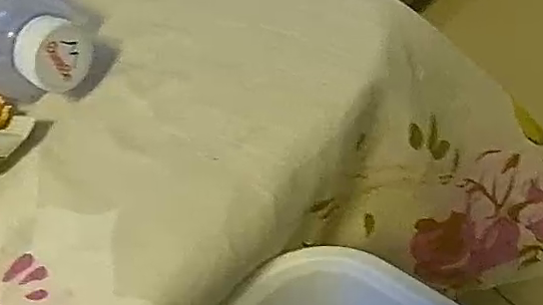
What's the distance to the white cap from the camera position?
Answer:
254 mm.
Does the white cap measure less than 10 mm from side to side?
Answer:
No.
